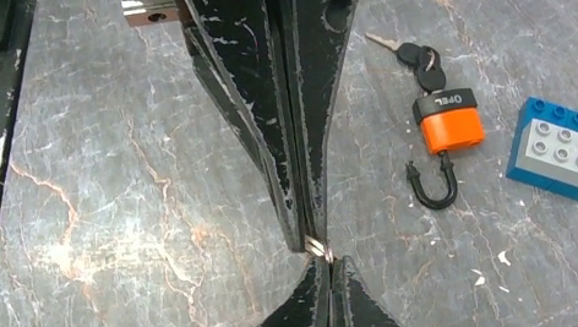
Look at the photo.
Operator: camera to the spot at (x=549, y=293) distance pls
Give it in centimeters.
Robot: The spot at (x=549, y=293) sits 35.1 centimetres from the camera.
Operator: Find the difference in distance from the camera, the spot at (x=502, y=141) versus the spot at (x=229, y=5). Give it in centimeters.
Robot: In this image, the spot at (x=502, y=141) is behind the spot at (x=229, y=5) by roughly 27.2 centimetres.
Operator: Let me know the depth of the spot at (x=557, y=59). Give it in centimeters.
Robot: The camera depth at the spot at (x=557, y=59) is 43.2 centimetres.
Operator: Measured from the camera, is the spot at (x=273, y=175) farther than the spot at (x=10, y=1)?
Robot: no
